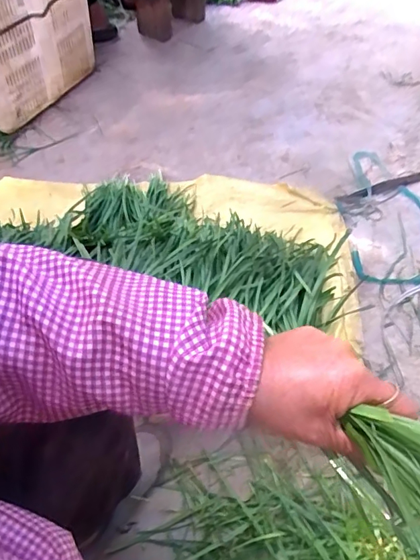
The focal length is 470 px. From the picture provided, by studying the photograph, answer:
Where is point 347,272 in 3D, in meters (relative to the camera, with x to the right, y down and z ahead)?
(0.277, -0.012, 0.971)

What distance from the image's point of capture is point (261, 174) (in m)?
1.25

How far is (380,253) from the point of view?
3.398ft

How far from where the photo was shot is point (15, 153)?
1.29 metres

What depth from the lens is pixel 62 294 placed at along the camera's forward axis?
1.030 feet

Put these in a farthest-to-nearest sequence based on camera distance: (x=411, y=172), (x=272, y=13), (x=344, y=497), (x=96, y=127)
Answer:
(x=272, y=13) > (x=96, y=127) > (x=411, y=172) > (x=344, y=497)

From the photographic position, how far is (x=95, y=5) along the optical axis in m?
1.91

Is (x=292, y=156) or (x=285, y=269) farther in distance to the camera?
(x=292, y=156)

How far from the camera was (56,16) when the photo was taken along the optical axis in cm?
138.3

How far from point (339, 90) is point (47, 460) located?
1453mm

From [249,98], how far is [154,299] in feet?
4.29

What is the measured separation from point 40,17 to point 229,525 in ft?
4.45

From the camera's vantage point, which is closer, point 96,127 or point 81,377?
point 81,377

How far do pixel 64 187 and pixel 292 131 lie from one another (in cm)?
64.6

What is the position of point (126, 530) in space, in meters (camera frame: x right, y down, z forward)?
(-0.123, 0.370, 0.652)

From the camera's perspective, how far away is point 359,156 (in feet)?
4.18

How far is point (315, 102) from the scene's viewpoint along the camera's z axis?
1467mm

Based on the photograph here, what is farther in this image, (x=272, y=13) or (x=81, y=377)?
(x=272, y=13)

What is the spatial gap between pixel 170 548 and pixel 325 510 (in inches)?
9.22

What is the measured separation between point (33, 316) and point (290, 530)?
1.755 ft

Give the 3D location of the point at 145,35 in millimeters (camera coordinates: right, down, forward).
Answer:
(-268, -993, 1992)

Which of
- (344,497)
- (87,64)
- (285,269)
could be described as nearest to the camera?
(344,497)

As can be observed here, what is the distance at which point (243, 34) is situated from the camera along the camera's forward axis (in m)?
1.89
